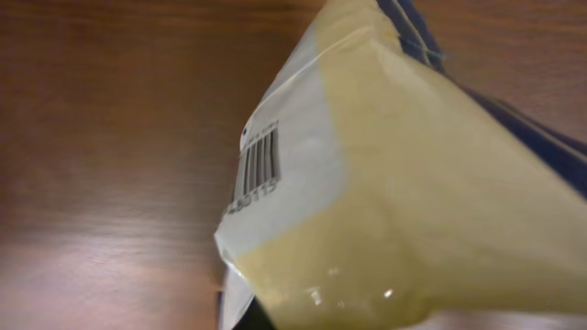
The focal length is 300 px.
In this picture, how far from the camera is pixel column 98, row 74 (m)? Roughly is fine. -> 0.20m
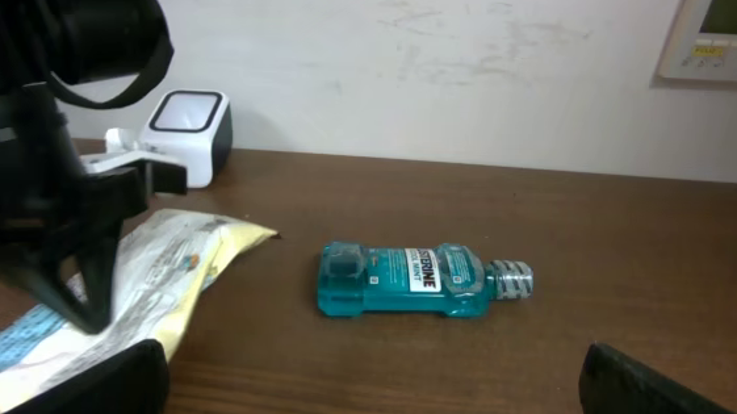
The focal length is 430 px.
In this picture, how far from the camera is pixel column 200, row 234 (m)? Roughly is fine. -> 0.35m
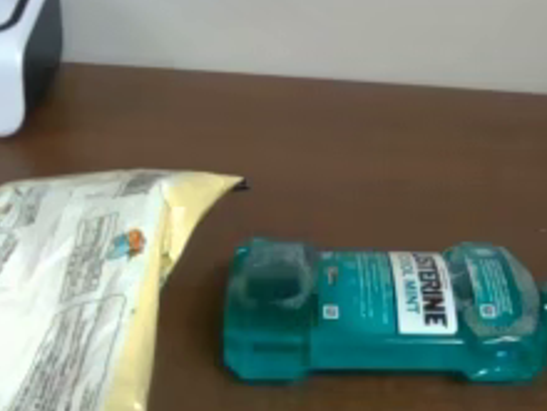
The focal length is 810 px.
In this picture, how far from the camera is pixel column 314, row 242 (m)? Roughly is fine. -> 0.44m
